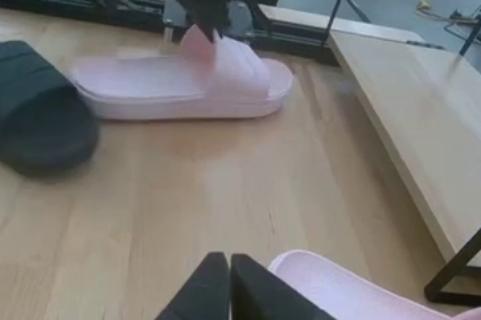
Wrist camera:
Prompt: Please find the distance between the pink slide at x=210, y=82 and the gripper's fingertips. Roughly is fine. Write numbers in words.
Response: Thirty-six centimetres

